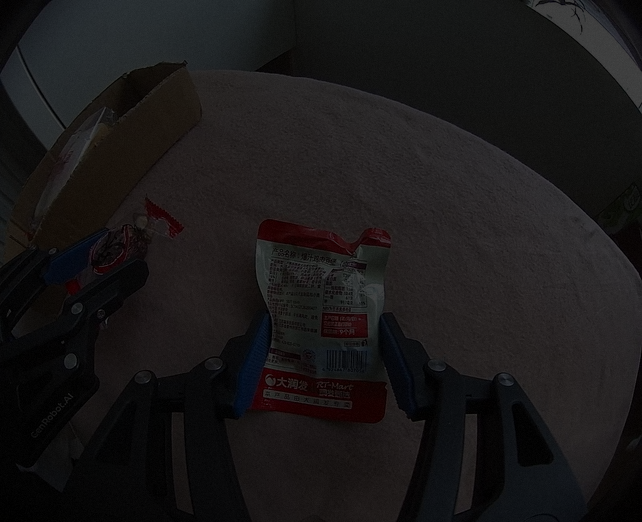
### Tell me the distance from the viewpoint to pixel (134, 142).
14.1 centimeters

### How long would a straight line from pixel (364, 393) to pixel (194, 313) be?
10.2 centimeters

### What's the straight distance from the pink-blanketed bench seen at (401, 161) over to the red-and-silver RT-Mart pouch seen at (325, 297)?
11.8 centimeters

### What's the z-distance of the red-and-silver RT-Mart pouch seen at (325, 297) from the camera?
11.2 centimeters

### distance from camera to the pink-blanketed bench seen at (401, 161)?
16.7 centimeters

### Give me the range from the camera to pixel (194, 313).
12.6 centimeters

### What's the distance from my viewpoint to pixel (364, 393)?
10.2 centimeters

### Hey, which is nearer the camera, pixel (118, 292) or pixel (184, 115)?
pixel (118, 292)

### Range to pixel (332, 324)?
10.9 centimeters

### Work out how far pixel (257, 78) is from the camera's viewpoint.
21.9 centimeters

